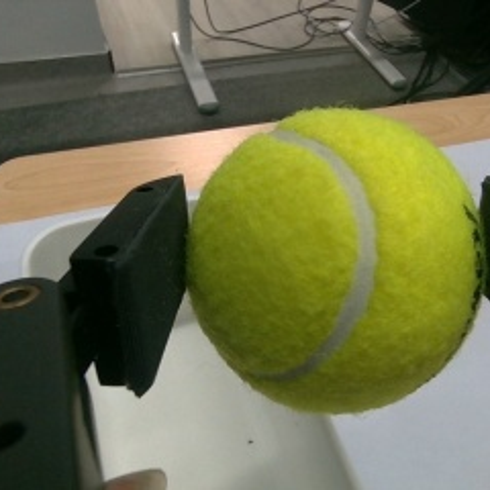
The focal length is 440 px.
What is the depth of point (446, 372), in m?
0.281
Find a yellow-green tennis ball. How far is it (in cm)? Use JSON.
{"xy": [335, 260], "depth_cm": 8.0}
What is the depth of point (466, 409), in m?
0.267
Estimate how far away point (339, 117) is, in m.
0.094
